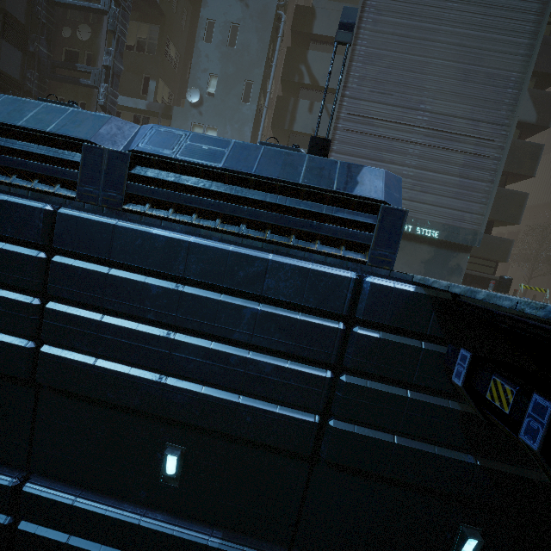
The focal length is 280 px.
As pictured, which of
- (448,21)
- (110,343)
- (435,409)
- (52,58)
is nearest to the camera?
(435,409)

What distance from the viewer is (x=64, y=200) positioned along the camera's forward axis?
18.6 feet

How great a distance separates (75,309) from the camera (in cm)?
548

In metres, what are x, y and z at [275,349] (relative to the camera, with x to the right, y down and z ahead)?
(-0.01, 1.39, 5.16)

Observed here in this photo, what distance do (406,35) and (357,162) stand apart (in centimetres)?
676

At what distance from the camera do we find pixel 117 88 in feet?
52.8

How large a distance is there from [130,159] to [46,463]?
6.82 m

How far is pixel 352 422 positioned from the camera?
530cm

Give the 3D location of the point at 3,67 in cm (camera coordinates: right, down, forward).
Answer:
(-1491, -1141, 1512)

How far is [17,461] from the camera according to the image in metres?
6.12

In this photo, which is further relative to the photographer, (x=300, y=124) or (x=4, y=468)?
(x=300, y=124)

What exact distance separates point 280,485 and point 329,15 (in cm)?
2399

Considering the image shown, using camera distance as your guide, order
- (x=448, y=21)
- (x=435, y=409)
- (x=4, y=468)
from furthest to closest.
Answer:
(x=448, y=21) > (x=4, y=468) > (x=435, y=409)

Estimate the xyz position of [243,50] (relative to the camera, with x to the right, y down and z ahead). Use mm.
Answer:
(-1946, -13573, 16609)

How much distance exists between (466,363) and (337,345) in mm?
1934

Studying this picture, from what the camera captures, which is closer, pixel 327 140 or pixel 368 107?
pixel 327 140

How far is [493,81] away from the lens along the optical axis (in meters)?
14.3

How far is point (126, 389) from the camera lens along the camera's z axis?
18.0ft

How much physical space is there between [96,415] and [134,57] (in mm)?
22653

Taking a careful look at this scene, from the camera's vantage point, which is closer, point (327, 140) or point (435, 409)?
point (435, 409)

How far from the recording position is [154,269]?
520cm

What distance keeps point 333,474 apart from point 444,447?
7.13 ft

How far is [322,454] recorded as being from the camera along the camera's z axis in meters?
5.30
